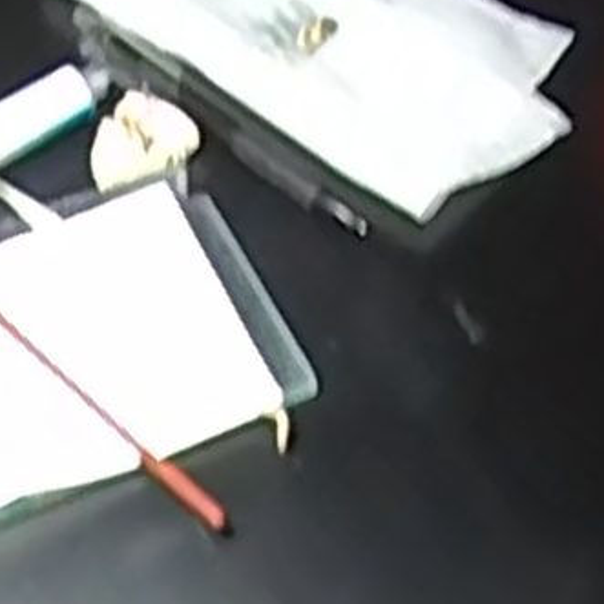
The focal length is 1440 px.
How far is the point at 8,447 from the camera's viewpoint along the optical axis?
404 mm

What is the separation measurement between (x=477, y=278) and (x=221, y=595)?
12.8cm

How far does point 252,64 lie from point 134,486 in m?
0.165

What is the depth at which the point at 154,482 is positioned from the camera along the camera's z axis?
39.5cm

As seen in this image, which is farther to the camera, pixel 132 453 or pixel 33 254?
pixel 33 254

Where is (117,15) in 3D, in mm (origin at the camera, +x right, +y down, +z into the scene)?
(-66, -103, 521)

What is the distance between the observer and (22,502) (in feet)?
1.284

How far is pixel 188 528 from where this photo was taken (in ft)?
1.267

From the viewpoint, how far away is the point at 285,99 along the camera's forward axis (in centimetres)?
48.5

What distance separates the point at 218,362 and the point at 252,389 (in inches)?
0.58

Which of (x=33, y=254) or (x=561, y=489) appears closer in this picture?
(x=561, y=489)

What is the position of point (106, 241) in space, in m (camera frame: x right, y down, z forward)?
(-0.060, -0.019, 0.446)

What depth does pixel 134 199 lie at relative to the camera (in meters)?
0.455

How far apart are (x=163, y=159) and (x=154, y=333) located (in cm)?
7.2

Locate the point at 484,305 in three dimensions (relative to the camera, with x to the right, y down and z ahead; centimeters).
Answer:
(5.5, 0.1, 43.1)

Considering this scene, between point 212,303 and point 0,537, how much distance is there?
9.2 cm

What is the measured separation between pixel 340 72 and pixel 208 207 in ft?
0.252

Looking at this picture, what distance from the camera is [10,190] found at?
46.1 centimetres

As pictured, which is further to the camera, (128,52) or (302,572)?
(128,52)

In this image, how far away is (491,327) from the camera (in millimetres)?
423

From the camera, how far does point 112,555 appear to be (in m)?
0.385

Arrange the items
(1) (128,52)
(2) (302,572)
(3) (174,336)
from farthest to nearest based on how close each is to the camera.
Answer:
(1) (128,52)
(3) (174,336)
(2) (302,572)

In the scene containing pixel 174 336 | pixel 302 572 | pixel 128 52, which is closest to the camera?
pixel 302 572
